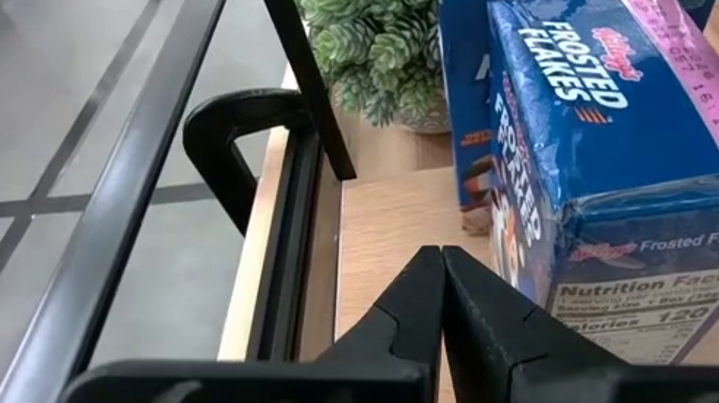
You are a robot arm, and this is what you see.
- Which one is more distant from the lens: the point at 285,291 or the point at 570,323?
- the point at 285,291
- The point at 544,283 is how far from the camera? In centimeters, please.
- ~9.8 centimeters
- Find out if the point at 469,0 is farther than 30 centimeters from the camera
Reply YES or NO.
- NO
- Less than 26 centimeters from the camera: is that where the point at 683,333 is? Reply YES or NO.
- YES
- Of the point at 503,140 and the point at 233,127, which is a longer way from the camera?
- the point at 233,127
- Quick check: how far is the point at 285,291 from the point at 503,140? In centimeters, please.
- ~16.2 centimeters
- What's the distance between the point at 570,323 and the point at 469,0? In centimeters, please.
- ~8.5 centimeters
